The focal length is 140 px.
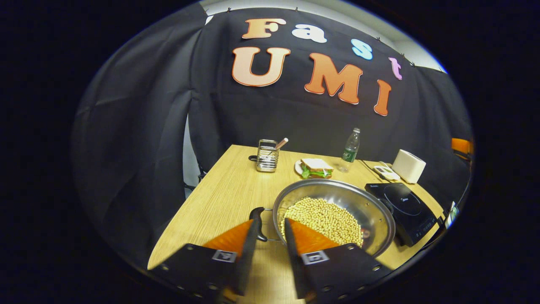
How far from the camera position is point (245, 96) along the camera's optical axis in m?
0.709

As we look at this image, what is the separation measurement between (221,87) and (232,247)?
2.781 ft

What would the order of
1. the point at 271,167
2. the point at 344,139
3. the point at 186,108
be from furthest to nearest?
the point at 344,139
the point at 186,108
the point at 271,167

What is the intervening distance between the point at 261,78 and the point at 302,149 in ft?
1.806

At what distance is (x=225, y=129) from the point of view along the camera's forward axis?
82.0cm

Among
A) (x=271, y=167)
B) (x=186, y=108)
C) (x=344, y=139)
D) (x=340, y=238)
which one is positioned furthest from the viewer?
(x=344, y=139)

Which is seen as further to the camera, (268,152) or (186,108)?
(186,108)

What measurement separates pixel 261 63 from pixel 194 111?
501 mm

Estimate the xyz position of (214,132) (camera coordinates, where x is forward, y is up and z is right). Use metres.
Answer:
(0.819, 0.160, -0.369)

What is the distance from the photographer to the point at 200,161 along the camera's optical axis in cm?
85.6

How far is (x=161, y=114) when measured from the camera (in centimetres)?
48.4

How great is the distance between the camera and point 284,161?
60.0 centimetres

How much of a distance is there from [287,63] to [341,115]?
1.549ft

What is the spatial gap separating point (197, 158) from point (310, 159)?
28.81 inches

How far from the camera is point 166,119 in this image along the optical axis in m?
0.519

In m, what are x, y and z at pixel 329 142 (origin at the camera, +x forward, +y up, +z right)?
(0.793, 0.085, 0.375)

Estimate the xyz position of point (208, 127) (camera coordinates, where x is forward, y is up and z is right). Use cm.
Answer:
(77.4, 18.8, -39.3)

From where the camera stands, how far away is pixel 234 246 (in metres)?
0.095

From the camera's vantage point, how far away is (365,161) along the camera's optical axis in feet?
2.467

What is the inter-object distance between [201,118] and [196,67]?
1.251 ft

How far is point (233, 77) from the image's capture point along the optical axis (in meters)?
0.643

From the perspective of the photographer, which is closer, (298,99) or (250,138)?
(298,99)

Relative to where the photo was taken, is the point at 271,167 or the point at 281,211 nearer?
the point at 281,211
